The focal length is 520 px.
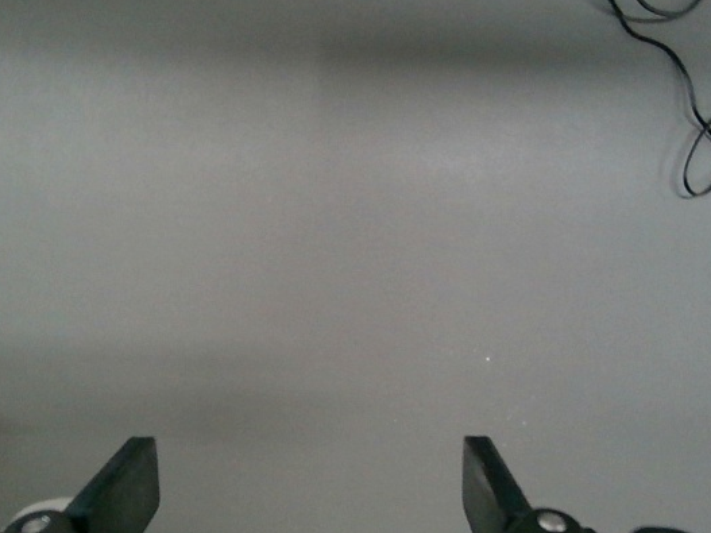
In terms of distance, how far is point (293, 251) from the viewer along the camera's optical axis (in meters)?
0.571

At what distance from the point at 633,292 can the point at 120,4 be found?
2.067ft

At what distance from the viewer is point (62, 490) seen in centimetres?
60.5

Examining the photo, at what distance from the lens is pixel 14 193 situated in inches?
22.31

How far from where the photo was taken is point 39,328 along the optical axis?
22.99 inches

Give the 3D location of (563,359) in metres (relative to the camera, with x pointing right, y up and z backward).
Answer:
(0.228, -0.102, -0.581)

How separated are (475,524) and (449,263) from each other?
0.444 m

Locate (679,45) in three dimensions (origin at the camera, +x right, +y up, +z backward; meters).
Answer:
(0.331, 0.227, -0.545)

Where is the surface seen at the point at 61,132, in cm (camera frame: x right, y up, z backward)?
(-32.4, 14.7, -55.9)

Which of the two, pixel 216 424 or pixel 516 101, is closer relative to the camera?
pixel 516 101

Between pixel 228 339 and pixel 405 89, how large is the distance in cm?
33.3

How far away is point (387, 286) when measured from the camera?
57.3 centimetres

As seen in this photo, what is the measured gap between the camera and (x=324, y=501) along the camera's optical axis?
23.72 inches

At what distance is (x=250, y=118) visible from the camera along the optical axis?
55.6 cm

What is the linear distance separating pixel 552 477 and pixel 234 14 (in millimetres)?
617

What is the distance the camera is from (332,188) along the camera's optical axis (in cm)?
56.3

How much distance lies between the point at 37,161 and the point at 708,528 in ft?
2.824

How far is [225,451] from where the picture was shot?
0.597 metres

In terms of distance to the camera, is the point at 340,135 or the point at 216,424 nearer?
the point at 340,135

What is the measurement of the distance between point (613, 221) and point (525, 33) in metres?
0.218

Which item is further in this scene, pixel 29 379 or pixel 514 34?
pixel 29 379
